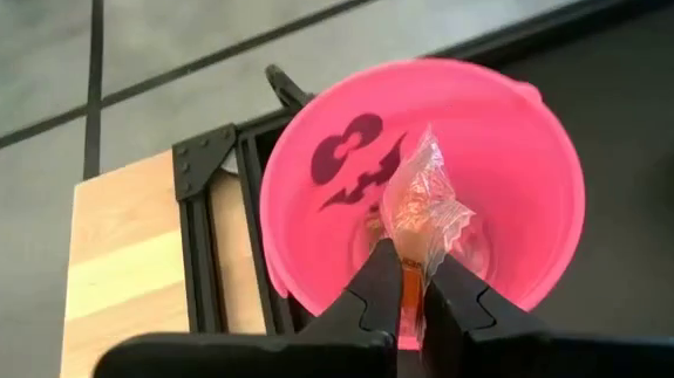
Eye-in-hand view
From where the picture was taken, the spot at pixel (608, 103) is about 12 inches away.
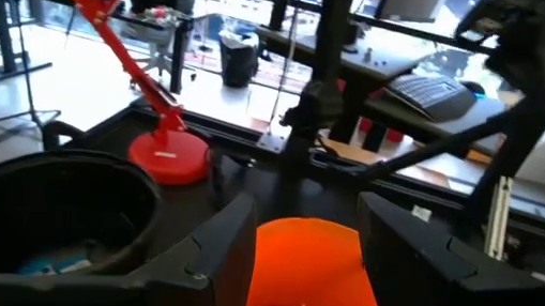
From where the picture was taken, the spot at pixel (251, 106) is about 117 inches away.
